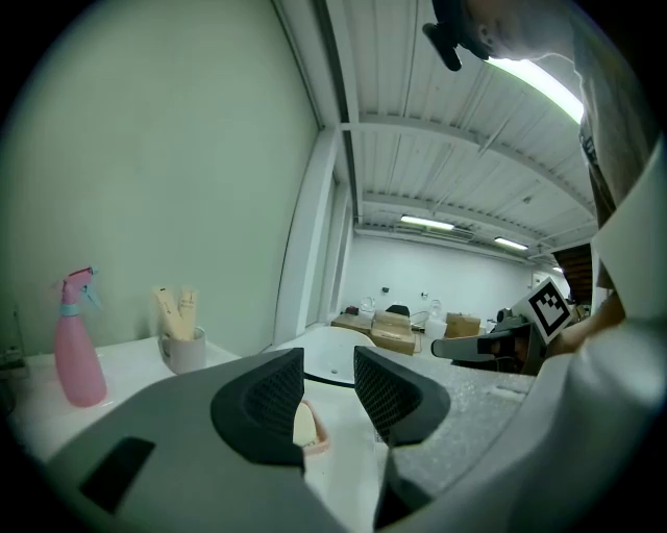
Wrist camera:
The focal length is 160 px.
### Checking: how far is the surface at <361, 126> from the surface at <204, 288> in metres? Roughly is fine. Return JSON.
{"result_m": 2.1}

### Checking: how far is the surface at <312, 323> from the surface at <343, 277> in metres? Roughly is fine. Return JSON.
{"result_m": 1.5}

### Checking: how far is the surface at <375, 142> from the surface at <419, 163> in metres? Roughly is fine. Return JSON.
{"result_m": 0.8}

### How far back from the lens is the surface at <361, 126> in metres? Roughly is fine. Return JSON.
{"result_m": 1.4}

